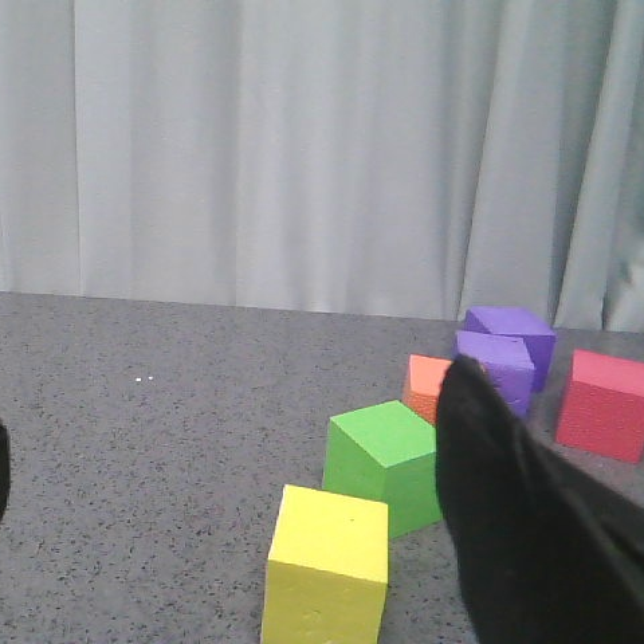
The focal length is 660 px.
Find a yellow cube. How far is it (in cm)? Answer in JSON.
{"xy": [326, 570], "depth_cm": 32.8}
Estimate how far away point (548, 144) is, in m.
0.684
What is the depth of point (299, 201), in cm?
73.3
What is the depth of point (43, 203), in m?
0.750
